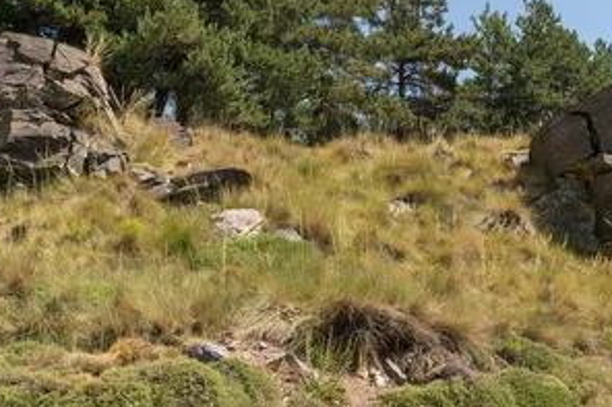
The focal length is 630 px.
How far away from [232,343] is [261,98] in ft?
39.0

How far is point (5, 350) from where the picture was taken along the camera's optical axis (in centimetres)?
402

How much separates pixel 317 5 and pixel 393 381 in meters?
16.5

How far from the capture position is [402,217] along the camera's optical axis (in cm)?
884

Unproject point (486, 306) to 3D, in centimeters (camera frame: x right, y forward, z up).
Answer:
(165, 563, -94)

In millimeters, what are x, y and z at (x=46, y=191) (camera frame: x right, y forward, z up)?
(-3294, 8130, 149)

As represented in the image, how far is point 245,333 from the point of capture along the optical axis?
184 inches

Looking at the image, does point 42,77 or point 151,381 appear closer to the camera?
point 151,381

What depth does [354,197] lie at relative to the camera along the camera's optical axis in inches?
374

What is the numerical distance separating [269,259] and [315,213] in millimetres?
1723

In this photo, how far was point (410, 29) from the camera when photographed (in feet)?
76.2

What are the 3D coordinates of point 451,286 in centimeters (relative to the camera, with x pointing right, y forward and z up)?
(140, 594, -79)

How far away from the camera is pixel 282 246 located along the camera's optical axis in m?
6.71

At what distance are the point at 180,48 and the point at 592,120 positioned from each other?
8182 millimetres

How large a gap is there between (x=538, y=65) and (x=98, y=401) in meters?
22.7

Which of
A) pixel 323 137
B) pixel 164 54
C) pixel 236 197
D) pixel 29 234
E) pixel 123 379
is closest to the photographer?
pixel 123 379

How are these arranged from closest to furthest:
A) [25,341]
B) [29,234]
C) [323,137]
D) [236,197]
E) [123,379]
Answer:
[123,379]
[25,341]
[29,234]
[236,197]
[323,137]

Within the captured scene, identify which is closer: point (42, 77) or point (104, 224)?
point (104, 224)

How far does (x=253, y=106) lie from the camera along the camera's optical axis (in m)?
14.7

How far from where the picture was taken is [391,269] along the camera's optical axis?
5.85m

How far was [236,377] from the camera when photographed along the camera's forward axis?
3909 mm

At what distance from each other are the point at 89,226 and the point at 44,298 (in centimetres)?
231

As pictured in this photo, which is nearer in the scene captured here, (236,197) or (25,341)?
(25,341)
